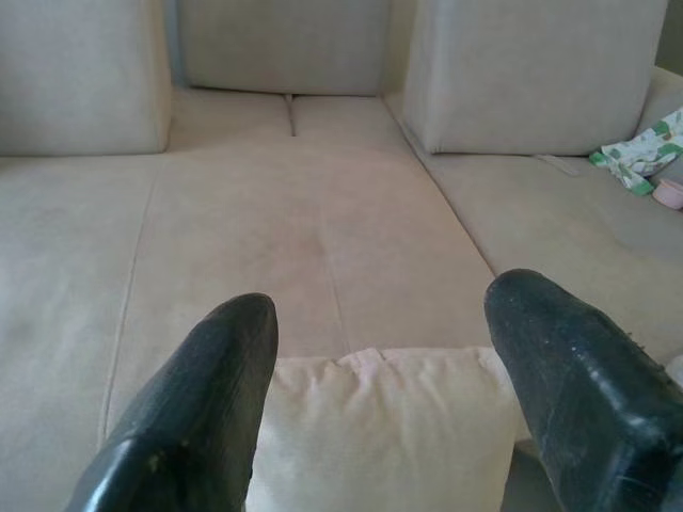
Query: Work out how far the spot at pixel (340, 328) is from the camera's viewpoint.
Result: Around 60.0 cm.
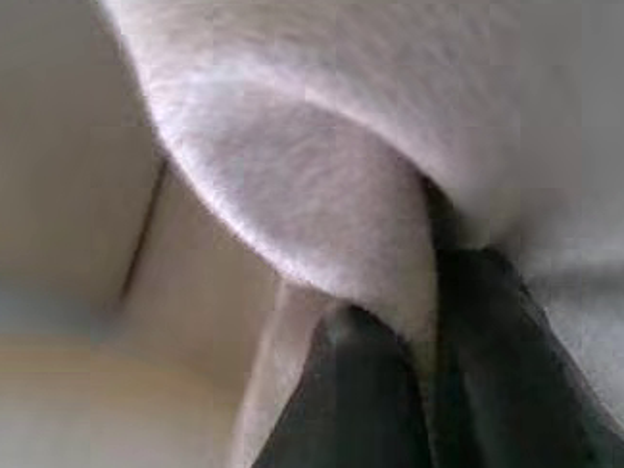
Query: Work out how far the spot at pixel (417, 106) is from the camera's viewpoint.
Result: Around 7.0 cm.
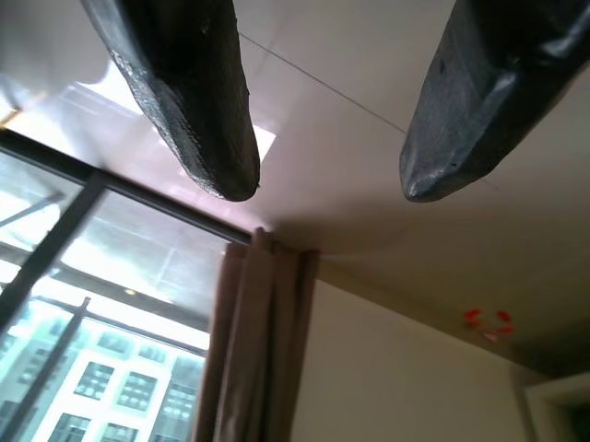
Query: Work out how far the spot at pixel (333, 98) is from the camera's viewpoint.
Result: Around 84.3 cm.
